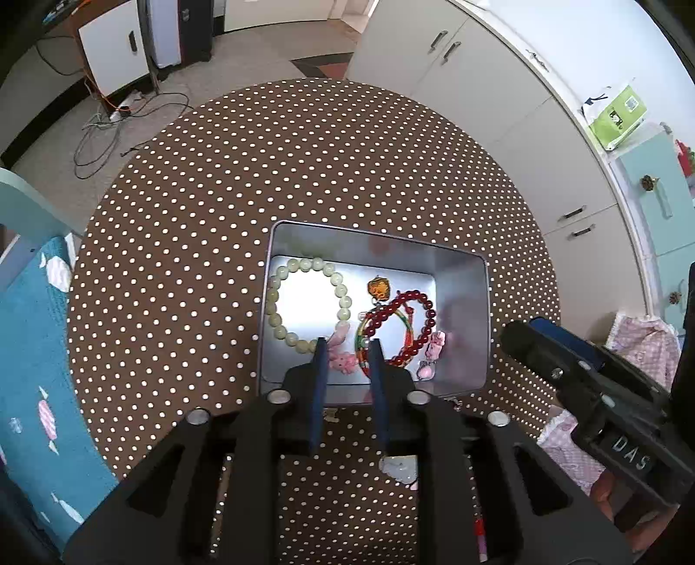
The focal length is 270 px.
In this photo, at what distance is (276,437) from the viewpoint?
2.46 inches

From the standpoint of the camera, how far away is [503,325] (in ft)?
0.833

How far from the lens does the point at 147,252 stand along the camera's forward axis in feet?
0.532

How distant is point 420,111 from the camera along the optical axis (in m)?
0.281

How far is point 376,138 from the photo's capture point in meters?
0.247

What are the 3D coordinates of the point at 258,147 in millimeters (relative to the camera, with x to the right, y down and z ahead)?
(-80, -118, 206)

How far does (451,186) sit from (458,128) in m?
0.113

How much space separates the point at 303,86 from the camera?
23.5 centimetres

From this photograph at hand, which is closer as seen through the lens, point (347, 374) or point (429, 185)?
point (347, 374)

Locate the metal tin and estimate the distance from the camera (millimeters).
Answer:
(478, 278), 176 millimeters

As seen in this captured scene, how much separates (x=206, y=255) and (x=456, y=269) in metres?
0.191

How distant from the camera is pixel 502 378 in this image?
9.39 inches

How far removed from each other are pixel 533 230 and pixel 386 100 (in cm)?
26.3

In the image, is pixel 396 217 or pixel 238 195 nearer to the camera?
pixel 238 195

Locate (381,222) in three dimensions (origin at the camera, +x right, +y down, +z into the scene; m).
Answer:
(0.029, -0.051, 0.227)

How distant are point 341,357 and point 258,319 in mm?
67

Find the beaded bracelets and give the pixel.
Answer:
(304, 304)

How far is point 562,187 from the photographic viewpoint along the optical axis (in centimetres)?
60.6

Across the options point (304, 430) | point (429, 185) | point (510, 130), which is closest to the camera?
point (304, 430)
